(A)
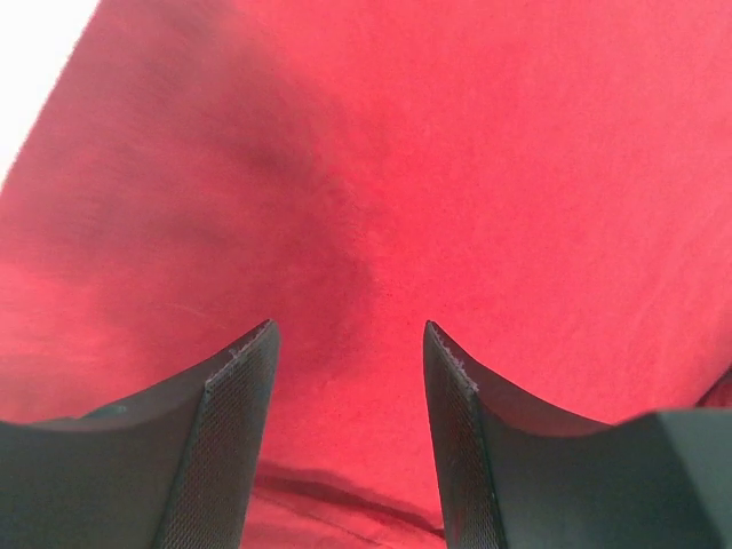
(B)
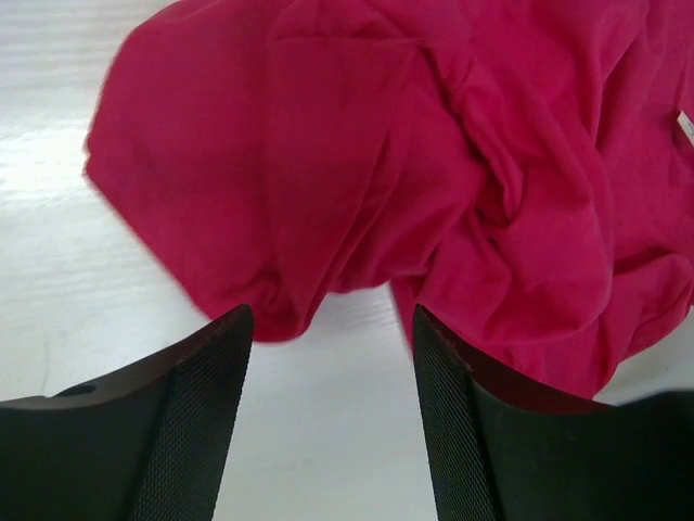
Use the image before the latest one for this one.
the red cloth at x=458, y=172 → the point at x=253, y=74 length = 10 cm
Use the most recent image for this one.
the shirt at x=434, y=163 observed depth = 18 cm
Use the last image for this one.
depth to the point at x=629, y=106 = 22 cm
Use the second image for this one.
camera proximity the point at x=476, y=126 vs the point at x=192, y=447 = The point at x=192, y=447
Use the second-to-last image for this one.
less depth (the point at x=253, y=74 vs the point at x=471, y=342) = The point at x=253, y=74
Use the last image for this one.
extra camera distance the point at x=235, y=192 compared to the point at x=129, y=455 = 13 cm
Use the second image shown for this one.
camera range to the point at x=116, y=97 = 17 cm
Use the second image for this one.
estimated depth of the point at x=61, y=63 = 17 cm
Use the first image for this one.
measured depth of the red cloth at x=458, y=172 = 21 cm
